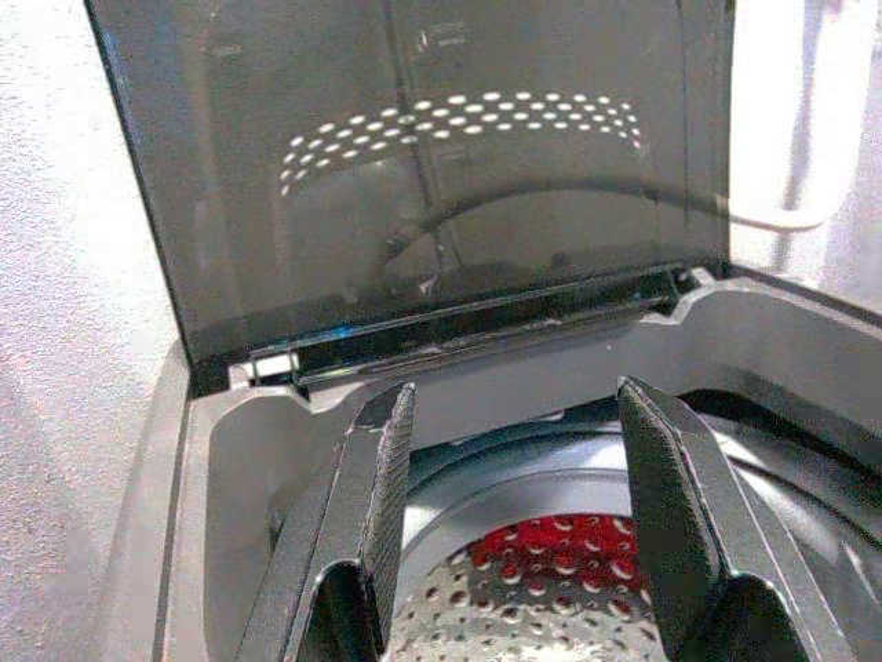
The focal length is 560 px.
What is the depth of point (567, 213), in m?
0.43
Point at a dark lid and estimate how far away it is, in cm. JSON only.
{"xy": [353, 162], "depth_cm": 36.4}
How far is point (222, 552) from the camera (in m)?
0.25
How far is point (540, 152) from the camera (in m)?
0.41
